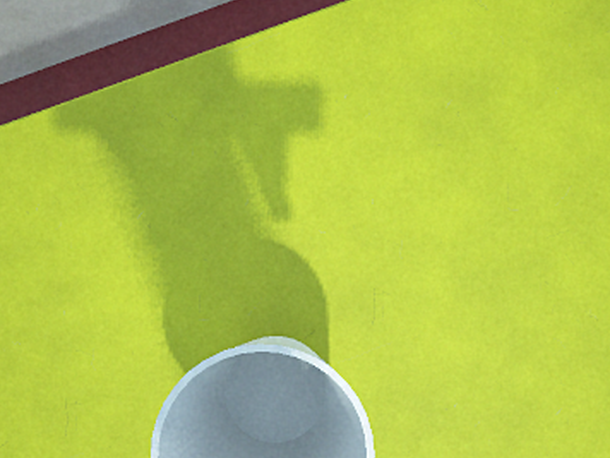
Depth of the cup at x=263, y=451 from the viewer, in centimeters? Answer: 29.6 cm
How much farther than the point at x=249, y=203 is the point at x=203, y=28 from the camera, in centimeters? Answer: 63.6 cm
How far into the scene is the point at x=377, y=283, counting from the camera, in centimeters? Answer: 31.3 cm
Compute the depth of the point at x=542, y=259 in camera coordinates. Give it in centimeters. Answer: 31.3 cm
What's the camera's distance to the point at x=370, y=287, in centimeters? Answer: 31.3 cm
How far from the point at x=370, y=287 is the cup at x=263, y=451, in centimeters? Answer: 11.0 cm
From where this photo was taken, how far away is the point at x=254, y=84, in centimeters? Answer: 31.5 cm
